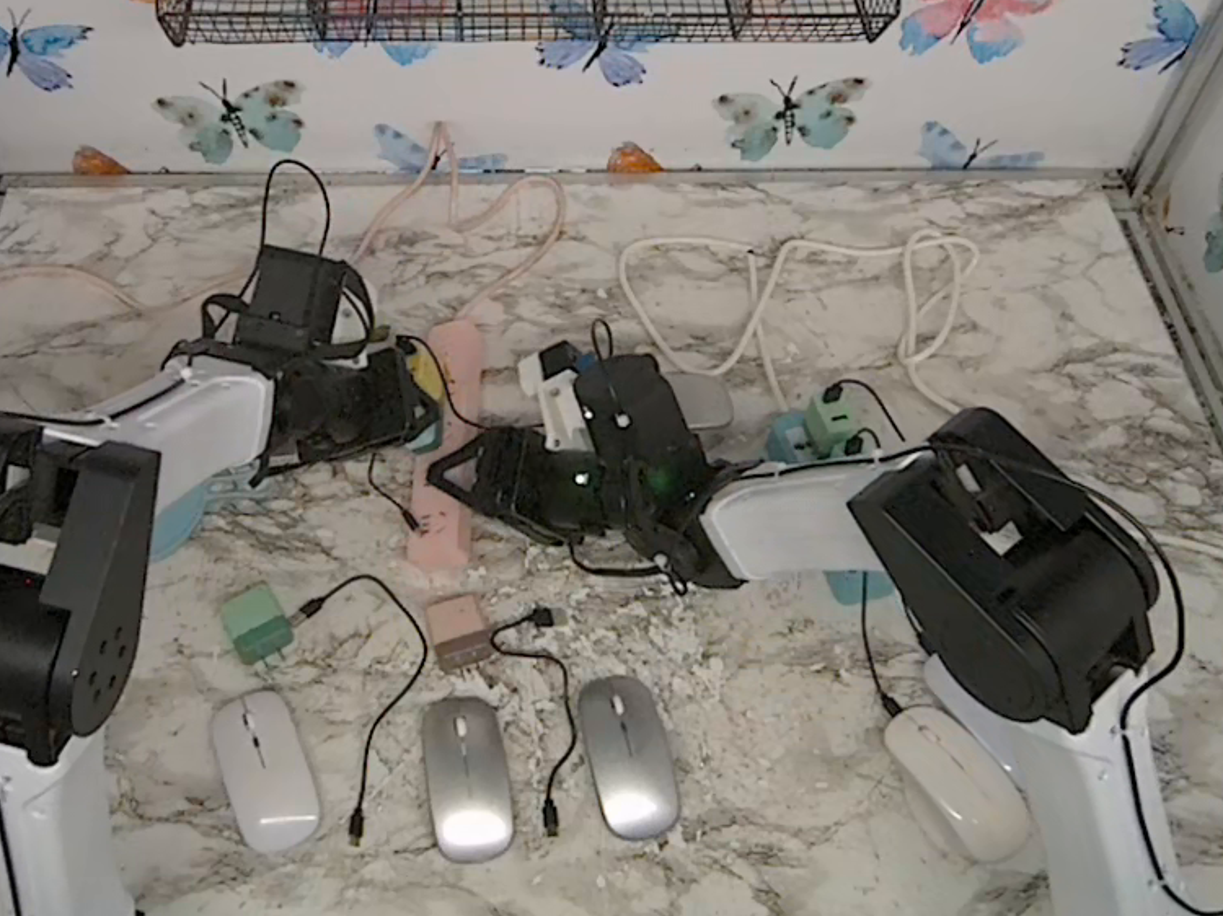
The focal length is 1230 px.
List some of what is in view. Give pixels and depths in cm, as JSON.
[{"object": "silver mouse", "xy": [467, 760], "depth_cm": 84.9}, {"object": "white wireless mouse", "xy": [266, 768], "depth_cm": 84.6}, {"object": "black charging cable white mouse", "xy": [357, 820], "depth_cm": 84.5}, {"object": "pink charger plug", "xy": [460, 628], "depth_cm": 91.2}, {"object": "white mouse", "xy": [956, 783], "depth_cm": 84.4}]
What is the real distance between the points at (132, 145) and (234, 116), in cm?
12.0
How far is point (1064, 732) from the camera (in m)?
0.570
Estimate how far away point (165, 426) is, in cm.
61.6
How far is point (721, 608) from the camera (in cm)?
94.5
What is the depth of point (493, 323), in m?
1.119
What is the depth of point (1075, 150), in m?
1.259
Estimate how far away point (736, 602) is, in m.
0.948
